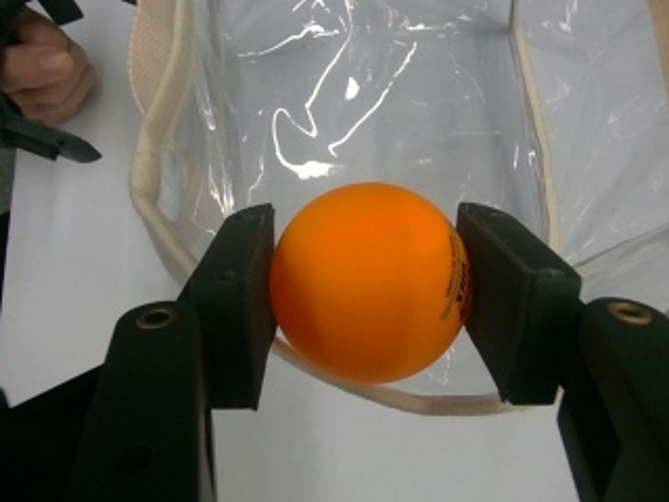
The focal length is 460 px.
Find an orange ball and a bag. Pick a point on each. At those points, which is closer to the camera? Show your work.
Orange ball: pixel (368, 268), depth ≈ 8.8 cm
Bag: pixel (563, 111), depth ≈ 33.6 cm
Depths: 8.8 < 33.6
Closer to the camera: orange ball
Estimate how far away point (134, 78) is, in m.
0.164
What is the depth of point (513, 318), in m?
0.080
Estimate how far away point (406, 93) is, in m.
0.346
